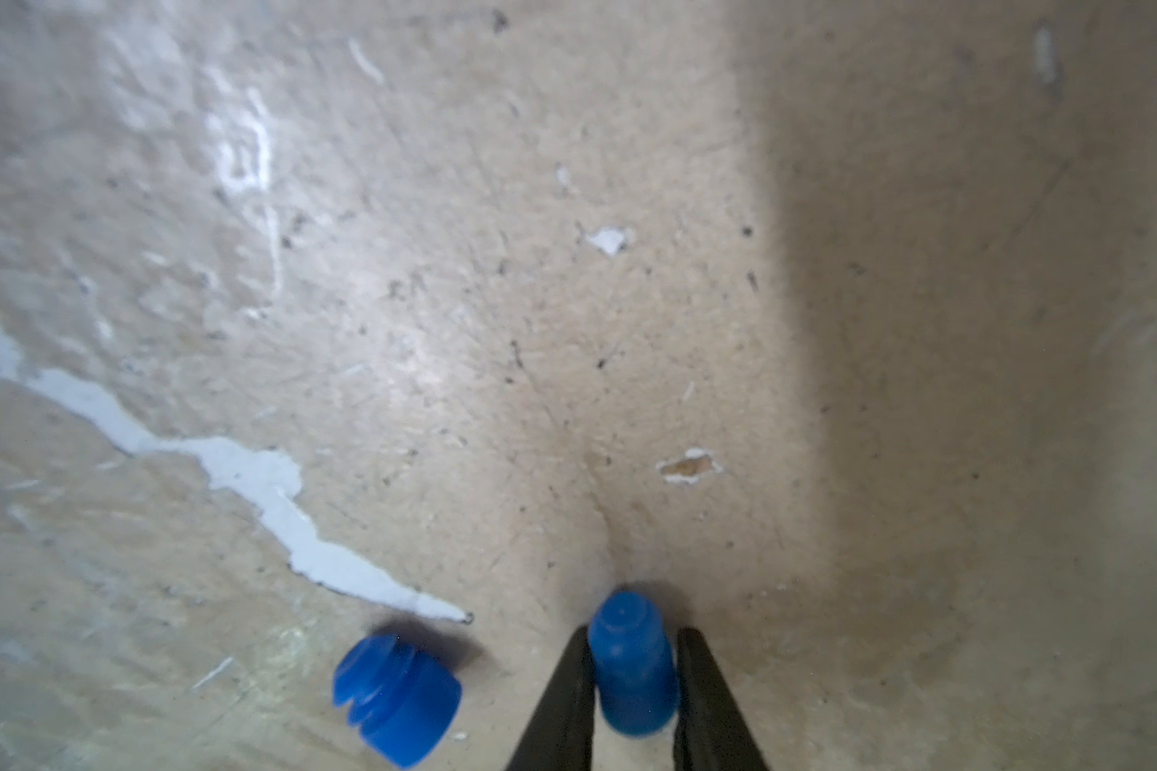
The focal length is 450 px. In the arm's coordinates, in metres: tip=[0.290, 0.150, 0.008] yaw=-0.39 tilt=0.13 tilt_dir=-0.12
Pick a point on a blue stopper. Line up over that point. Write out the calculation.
Blue stopper: at (631, 665)
Spot straight below the gripper: (636, 655)
Gap right in the image ~ -0.002 m
Gap up in the image ~ 0.011 m (measured in the arm's xy plane; from this camera angle, the point appears below the landing spot)
Image right, in the arm's axes = (cos(yaw), sin(yaw)) = (cos(-0.39), sin(-0.39)) = (0.925, -0.380)
Image up, in the arm's axes = (-sin(yaw), cos(yaw)) = (0.380, 0.925)
Move = gap right * image right + gap up * image up = -0.002 * (0.925, -0.380) + 0.011 * (0.380, 0.925) = (0.002, 0.011) m
Target = tip + move = (0.290, 0.150) + (0.002, 0.011) = (0.292, 0.161) m
Distance to move = sqrt(0.002**2 + 0.011**2) = 0.011 m
Lined up already (within 0.02 m)? 0.011 < 0.02, so yes
